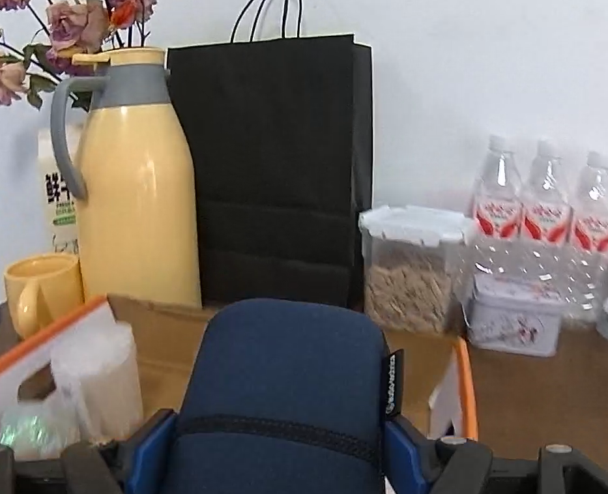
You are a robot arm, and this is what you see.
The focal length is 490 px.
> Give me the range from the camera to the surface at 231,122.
0.574 m
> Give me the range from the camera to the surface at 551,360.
0.479 m
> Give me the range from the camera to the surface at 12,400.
0.303 m
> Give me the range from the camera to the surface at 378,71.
0.604 m
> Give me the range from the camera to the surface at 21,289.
0.468 m
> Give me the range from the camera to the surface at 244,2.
0.629 m
